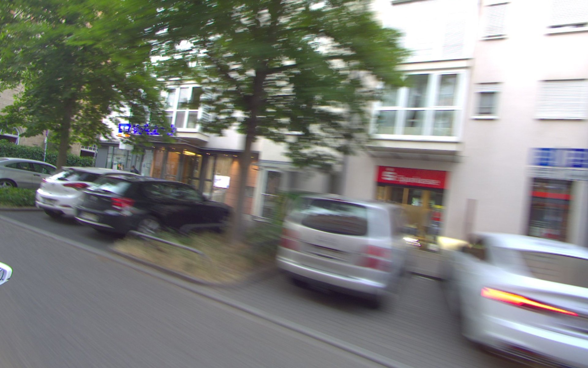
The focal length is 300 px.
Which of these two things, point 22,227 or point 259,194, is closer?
point 22,227

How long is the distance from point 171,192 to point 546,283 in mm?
7365

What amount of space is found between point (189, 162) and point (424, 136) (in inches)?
563

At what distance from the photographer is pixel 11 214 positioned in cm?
818

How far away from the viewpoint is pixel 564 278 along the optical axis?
314 centimetres

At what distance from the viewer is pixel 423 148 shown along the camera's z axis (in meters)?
10.7

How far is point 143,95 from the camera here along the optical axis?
33.7 feet

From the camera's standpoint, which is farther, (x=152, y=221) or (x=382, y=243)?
(x=152, y=221)

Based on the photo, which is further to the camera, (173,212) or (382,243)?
(173,212)

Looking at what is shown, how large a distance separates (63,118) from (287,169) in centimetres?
829

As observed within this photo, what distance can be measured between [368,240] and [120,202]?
16.8 feet

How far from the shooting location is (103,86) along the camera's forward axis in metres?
8.79

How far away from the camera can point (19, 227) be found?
22.6 ft

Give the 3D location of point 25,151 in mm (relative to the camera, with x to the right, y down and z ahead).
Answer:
(-18658, -2734, 20930)

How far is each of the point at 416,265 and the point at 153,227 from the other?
6.78m

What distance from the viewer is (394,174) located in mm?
11843

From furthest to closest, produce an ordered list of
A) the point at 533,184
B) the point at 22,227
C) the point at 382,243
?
the point at 533,184 → the point at 22,227 → the point at 382,243

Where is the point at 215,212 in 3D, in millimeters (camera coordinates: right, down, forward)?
(-2284, 556, 8645)

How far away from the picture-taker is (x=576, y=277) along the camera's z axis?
3.23 metres

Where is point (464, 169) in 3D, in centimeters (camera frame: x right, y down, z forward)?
(604, -77, 1078)

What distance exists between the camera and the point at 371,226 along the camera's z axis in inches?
181

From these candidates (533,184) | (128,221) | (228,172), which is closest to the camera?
(128,221)

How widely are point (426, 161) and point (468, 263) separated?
743cm
